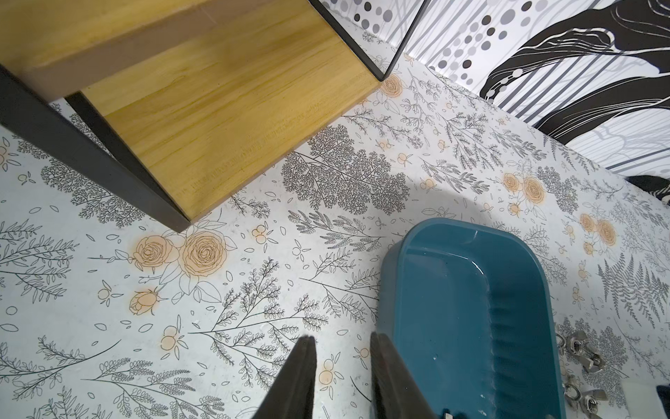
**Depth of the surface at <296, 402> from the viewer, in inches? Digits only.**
2.4

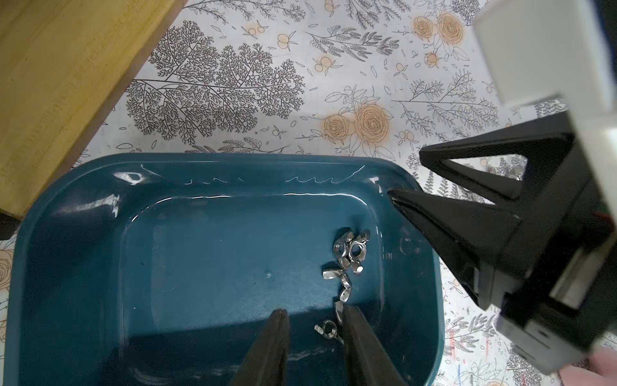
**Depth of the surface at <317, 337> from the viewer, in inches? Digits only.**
7.6

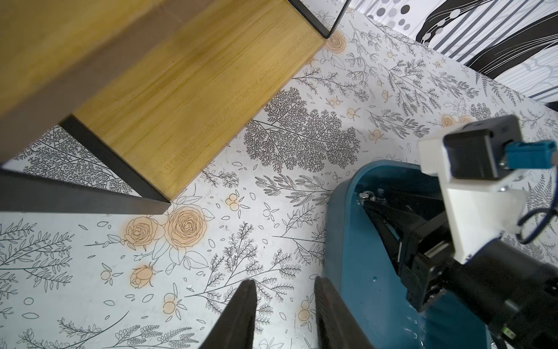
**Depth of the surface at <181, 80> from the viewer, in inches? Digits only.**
8.4

